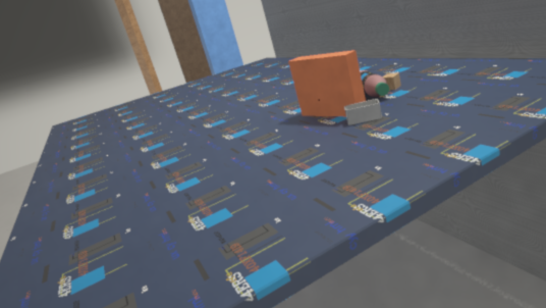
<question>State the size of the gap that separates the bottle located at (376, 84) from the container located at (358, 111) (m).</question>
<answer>0.084</answer>
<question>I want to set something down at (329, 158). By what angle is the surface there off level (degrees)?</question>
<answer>0</answer>
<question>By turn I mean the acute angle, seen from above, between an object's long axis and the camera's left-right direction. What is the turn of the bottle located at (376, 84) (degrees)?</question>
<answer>83</answer>
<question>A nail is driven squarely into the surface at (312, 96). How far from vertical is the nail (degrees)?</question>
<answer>90</answer>
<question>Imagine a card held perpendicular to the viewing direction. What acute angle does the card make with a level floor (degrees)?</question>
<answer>70</answer>
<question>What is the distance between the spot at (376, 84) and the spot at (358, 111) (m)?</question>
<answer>0.149</answer>
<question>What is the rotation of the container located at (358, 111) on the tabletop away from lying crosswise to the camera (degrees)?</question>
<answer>6</answer>
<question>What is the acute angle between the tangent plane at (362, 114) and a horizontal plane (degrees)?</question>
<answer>90</answer>
